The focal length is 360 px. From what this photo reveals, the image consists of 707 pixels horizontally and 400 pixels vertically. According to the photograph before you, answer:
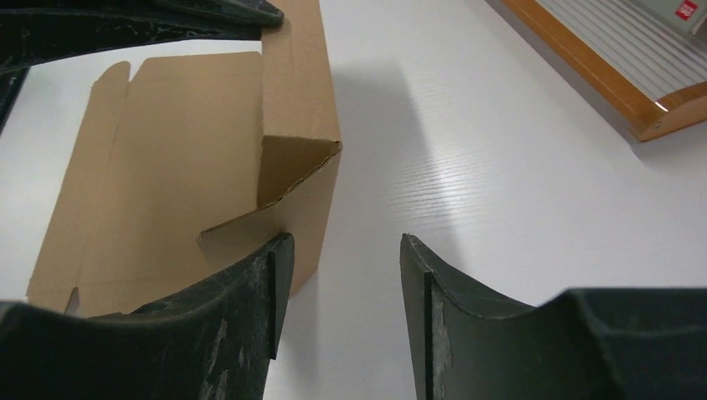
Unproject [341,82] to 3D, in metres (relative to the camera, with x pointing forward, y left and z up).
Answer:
(0.332, 0.017, 0.106)

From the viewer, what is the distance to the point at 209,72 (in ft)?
1.155

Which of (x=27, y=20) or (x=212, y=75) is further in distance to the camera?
(x=212, y=75)

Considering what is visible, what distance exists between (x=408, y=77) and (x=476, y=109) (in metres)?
0.069

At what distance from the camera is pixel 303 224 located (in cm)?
16.7

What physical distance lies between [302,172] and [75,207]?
247 millimetres

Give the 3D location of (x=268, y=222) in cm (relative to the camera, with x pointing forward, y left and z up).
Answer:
(14.5, 3.7, -1.0)

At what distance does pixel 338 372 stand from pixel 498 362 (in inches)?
7.18

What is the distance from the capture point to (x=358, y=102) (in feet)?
1.046

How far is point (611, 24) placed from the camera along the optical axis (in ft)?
1.073

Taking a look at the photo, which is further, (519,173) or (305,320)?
(519,173)

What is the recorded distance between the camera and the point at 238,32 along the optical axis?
15.8 centimetres

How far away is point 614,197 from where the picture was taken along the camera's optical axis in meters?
0.256

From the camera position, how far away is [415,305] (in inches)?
4.24

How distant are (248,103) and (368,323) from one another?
22.0 centimetres

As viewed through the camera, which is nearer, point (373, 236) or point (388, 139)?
point (373, 236)

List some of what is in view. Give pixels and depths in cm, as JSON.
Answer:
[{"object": "box", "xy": [167, 167], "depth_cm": 29.8}]

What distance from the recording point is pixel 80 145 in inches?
12.50
